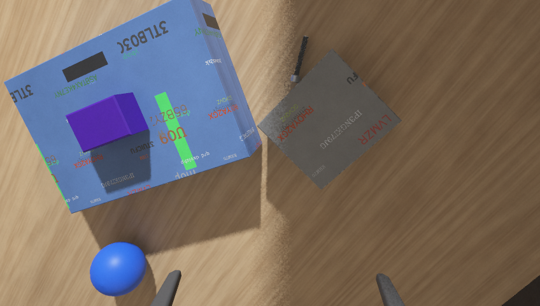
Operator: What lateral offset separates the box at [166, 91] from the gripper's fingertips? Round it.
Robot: 4 inches left
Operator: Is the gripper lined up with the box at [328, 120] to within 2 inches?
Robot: yes
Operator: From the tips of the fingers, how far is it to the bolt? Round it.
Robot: 8 inches
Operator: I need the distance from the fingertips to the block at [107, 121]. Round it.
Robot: 8 inches
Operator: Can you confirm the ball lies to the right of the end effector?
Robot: no
